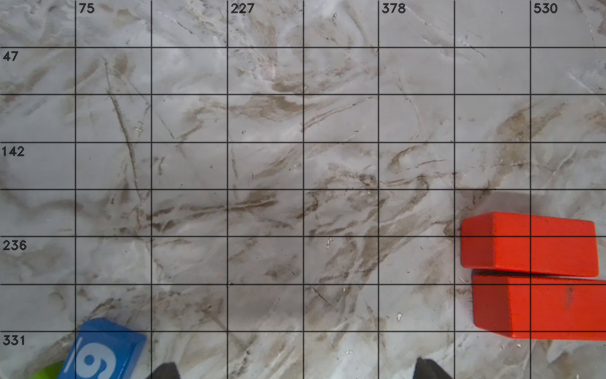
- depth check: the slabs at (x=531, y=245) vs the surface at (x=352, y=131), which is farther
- Given the slabs at (x=531, y=245) and the surface at (x=352, y=131), the farther one from the lens is the surface at (x=352, y=131).
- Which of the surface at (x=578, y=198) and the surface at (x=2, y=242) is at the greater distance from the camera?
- Out of the surface at (x=578, y=198) and the surface at (x=2, y=242), the one further from the camera is the surface at (x=578, y=198).
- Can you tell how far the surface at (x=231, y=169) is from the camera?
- From where the picture was taken, the surface at (x=231, y=169) is about 18.2 centimetres away.
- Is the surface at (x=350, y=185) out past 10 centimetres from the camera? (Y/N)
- Y
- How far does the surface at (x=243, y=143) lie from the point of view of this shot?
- The camera is separated from the surface at (x=243, y=143) by 18.7 centimetres.
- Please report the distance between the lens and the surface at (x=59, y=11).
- The distance from the camera to the surface at (x=59, y=11) is 19.7 centimetres.
